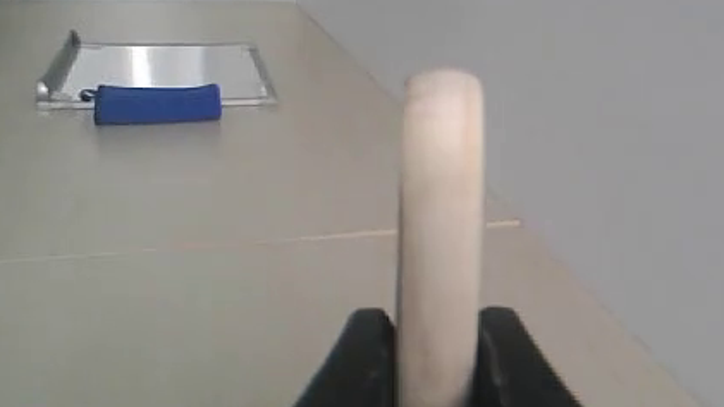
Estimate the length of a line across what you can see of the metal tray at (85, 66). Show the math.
Physical size ≈ 31.9 cm
Edge pixels: (46, 70), (263, 67)
Size in pixels = √((263 - 46)² + (70 - 67)²) = 217 px
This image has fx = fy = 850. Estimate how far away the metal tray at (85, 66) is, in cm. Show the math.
Distance from the camera = focal length · physical size / size in pixels = 850 · 31.9 / 217 = 125.0 cm
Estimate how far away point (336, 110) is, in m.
1.148
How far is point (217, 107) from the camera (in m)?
1.088
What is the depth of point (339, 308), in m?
0.633
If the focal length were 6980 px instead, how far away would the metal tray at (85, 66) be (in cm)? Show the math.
Distance from the camera = focal length · physical size / size in pixels = 6980 · 31.9 / 217 = 1026.1 cm
